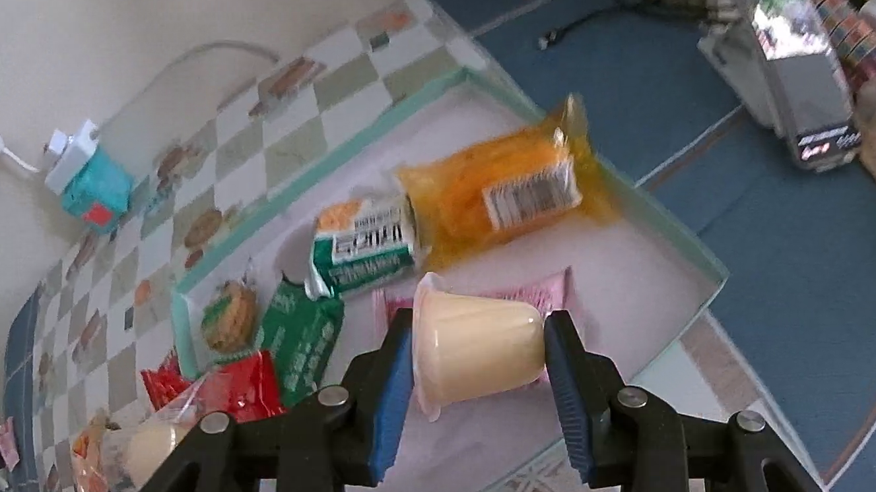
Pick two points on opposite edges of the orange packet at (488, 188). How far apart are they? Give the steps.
Actual span ≈ 10.4 cm
Endpoints: (413, 211), (594, 156)
Span in the image = √((594 − 413)² + (211 − 156)²) = 189 px
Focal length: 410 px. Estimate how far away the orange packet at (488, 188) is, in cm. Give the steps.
Distance = focal length × actual span ÷ span in the image = 410 × 10.4 ÷ 189 = 22.6 cm
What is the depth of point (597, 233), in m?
0.225
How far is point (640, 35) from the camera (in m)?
0.313
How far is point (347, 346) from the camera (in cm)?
22.5
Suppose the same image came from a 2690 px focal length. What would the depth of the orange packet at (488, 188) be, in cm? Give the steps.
Distance = focal length × actual span ÷ span in the image = 2690 × 10.4 ÷ 189 = 148.0 cm
